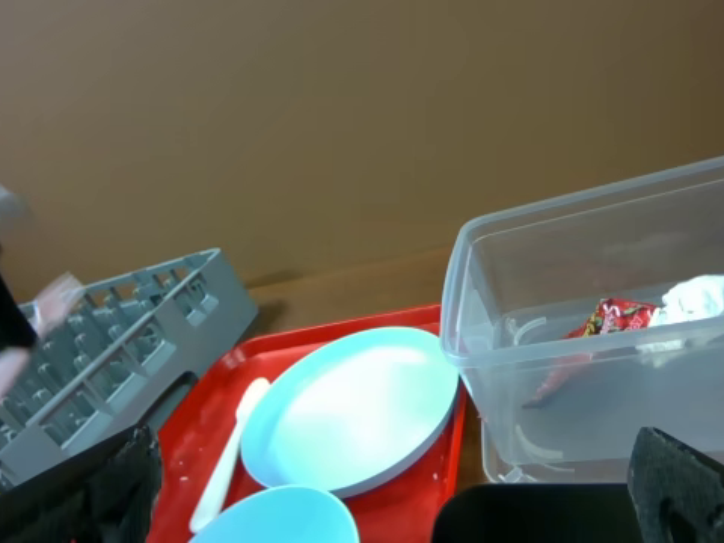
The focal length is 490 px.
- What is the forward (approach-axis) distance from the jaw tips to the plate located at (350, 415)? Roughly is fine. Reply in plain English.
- Moving straight along its axis, the tool tip reaches the level of the plate located at (350, 415) after 24 centimetres.
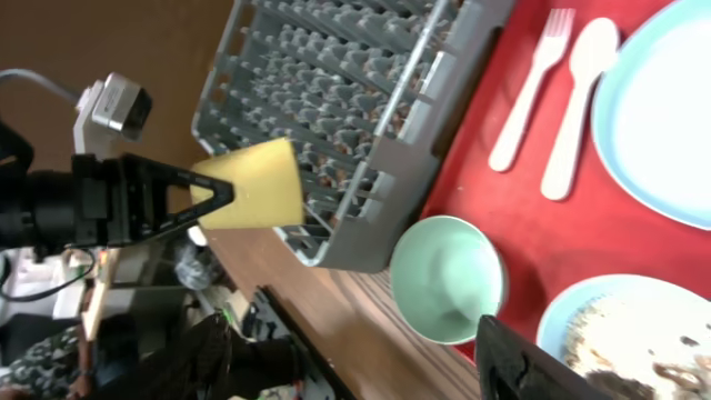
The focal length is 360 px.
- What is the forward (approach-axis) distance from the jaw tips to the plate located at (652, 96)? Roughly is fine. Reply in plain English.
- Moving straight along its axis, the tool tip reaches the level of the plate located at (652, 96) after 22 centimetres.
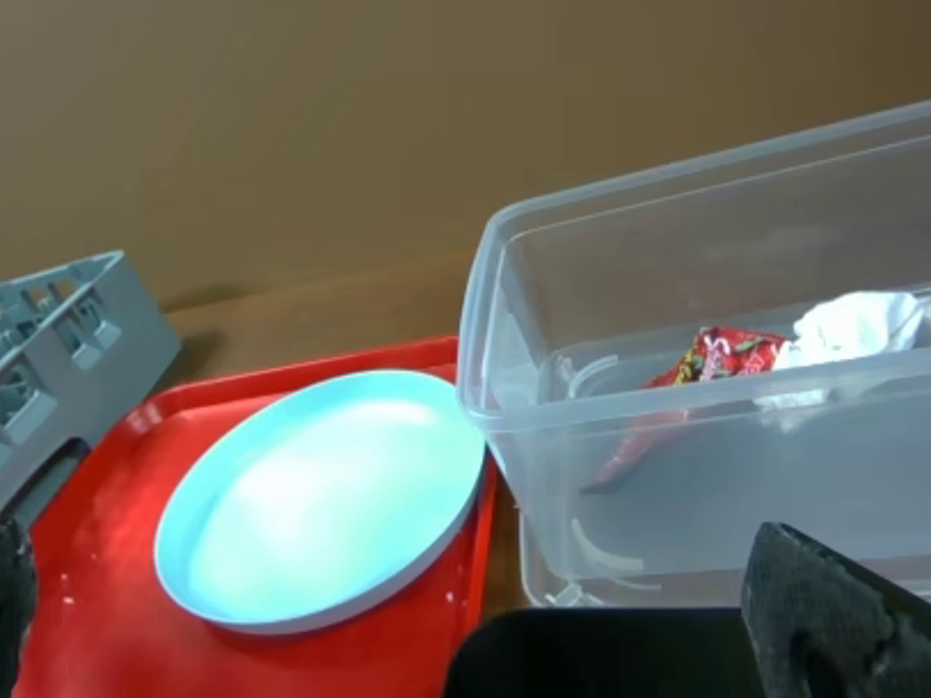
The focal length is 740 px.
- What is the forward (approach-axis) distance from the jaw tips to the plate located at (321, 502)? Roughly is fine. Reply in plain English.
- Moving straight along its axis, the tool tip reaches the level of the plate located at (321, 502) after 24 centimetres.
